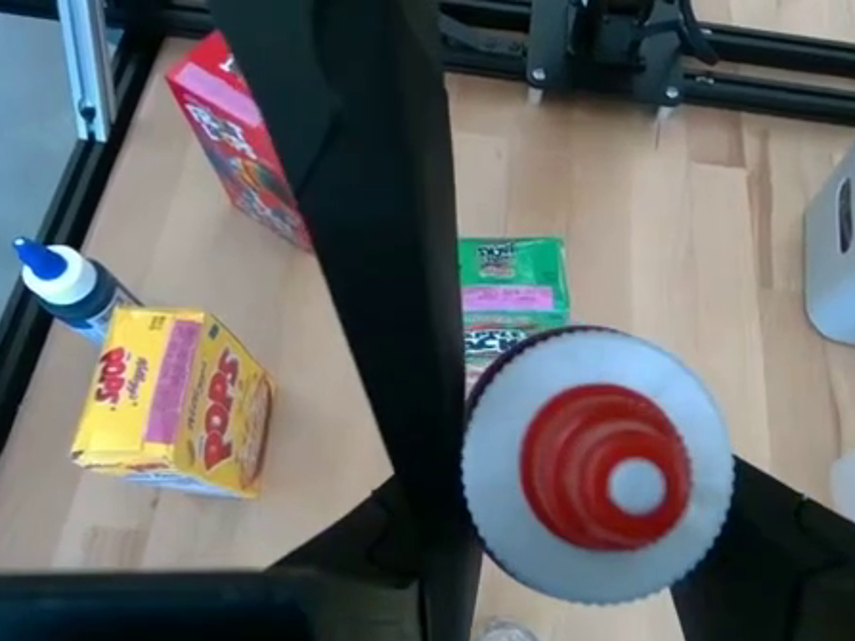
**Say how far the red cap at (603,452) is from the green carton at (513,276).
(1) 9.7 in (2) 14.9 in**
1

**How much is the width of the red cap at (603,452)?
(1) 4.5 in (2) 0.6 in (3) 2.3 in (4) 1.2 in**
2

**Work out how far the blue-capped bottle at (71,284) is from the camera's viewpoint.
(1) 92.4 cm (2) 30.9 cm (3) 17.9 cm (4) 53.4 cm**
2

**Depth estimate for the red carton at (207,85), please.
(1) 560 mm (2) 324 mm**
2

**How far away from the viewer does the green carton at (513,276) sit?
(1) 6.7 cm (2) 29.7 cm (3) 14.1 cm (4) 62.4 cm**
2

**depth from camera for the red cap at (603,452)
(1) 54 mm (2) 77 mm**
1

